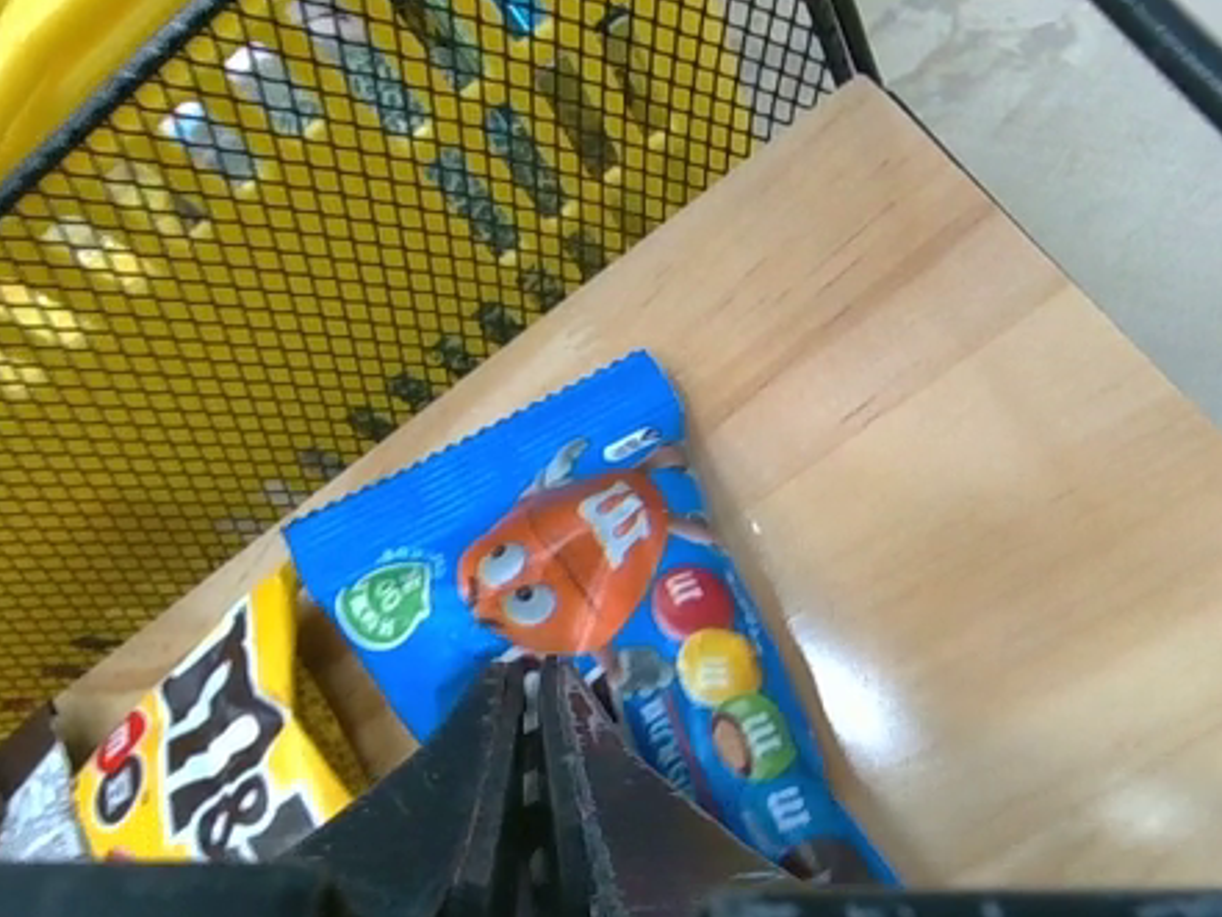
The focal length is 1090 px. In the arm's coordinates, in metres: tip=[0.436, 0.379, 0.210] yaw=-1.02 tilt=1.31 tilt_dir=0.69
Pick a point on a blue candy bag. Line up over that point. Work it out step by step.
Blue candy bag: at (547, 536)
Where the gripper would land: (524, 682)
Gap right in the image ≈ 0.003 m
Gap up in the image ≈ 0.022 m
Image right, in the arm's axes = (cos(yaw), sin(yaw)) = (cos(-1.02), sin(-1.02)) = (0.523, -0.852)
Image up, in the arm's axes = (-sin(yaw), cos(yaw)) = (0.852, 0.523)
Move = gap right · image right + gap up · image up = 0.003 · (0.523, -0.852) + 0.022 · (0.852, 0.523) = (0.020, 0.009) m
Goal = tip + move = (0.436, 0.379) + (0.020, 0.009) = (0.456, 0.388) m
Length of the move = √(0.020² + 0.009²) = 0.022 m
Lined up before moving (within 0.02 m)? 0.022 ≥ 0.02, so no
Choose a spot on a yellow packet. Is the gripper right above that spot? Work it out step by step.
Yellow packet: at (214, 771)
Where the gripper would land: (524, 682)
Gap right in the image ≈ -0.058 m
Gap up in the image ≈ -0.007 m
Image right, in the arm's axes = (cos(yaw), sin(yaw)) = (cos(-1.02), sin(-1.02)) = (0.523, -0.852)
Image up, in the arm's axes = (-sin(yaw), cos(yaw)) = (0.852, 0.523)
Move = gap right · image right + gap up · image up = -0.058 · (0.523, -0.852) + (-0.007) · (0.852, 0.523) = (-0.036, 0.046) m
Goal = tip + move = (0.436, 0.379) + (-0.036, 0.046) = (0.400, 0.425) m
Length of the move = √((-0.036)² + 0.046²) = 0.058 m
Lined up (within 0.02 m)? 0.058 ≥ 0.02, so no
